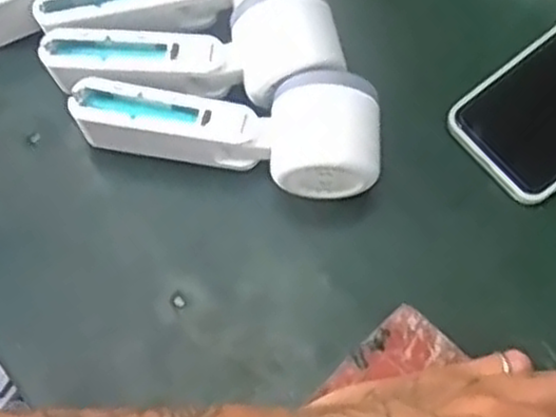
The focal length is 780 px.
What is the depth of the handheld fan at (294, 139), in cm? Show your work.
Edges: (77, 127), (380, 127)
Physical size ≈ 16.5 cm
Size in the image = 380 − 77 = 303 px
Depth = focal length × physical size ÷ size in the image = 780 × 16.5 ÷ 303 = 42.5 cm
